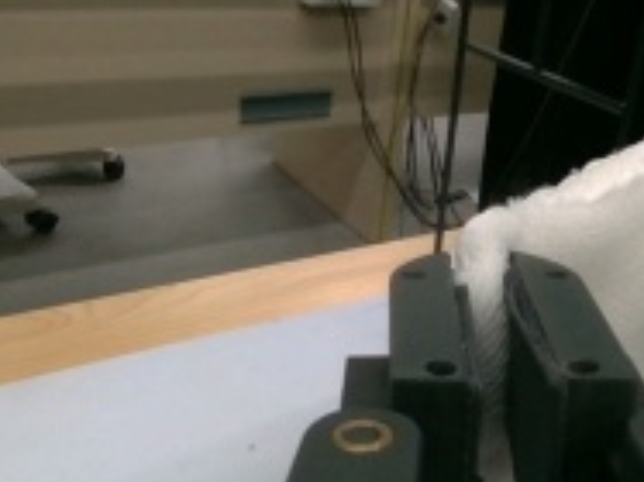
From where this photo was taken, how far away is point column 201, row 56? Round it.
Roughly 1.5 metres
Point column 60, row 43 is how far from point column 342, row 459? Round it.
Roughly 1.4 metres
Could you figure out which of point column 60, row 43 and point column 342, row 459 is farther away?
Point column 60, row 43
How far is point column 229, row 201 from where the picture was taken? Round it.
Roughly 2.0 metres
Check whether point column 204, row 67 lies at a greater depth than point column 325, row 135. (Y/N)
N
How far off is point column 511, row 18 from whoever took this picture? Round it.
Roughly 1.4 metres
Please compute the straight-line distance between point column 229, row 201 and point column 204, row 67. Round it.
Roughly 0.6 metres
